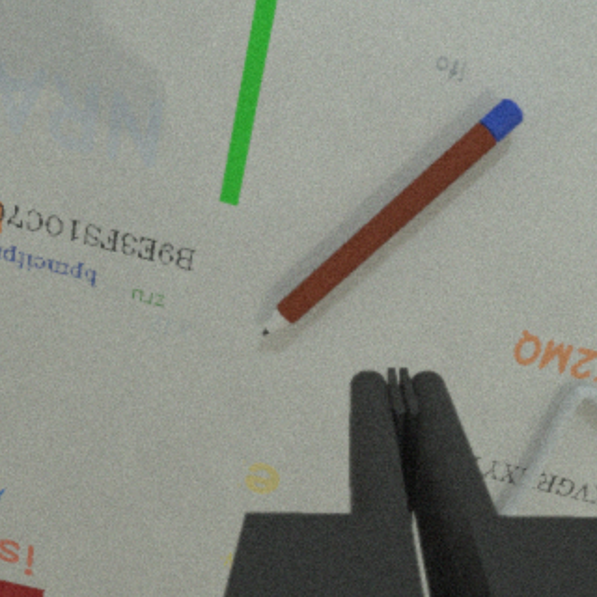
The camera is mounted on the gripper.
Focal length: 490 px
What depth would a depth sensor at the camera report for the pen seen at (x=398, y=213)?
0.178 metres
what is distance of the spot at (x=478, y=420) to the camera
0.210 metres
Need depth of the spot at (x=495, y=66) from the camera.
0.170 metres
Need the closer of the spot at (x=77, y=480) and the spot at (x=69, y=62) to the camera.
The spot at (x=69, y=62)
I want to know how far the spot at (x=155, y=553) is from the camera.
0.249 metres
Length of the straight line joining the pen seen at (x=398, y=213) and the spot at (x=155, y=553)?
0.200 metres
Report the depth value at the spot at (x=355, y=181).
0.187 metres
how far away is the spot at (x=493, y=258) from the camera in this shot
0.189 metres
